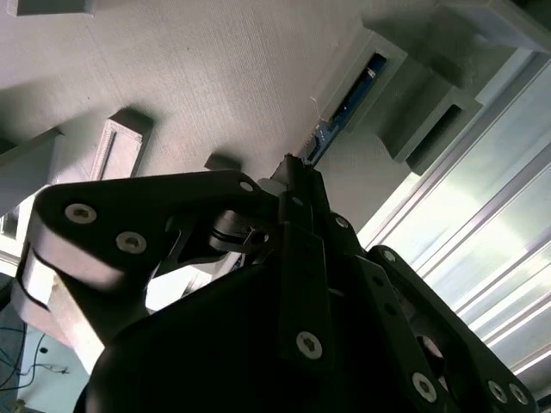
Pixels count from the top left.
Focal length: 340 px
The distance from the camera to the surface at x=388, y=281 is ten centimetres.
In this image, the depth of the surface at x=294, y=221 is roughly eleven centimetres.
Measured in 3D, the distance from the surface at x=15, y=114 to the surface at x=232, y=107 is eleven centimetres.
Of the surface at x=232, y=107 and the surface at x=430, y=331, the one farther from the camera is the surface at x=232, y=107.
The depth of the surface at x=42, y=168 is seventeen centimetres.
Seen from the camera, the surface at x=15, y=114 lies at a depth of sixteen centimetres.
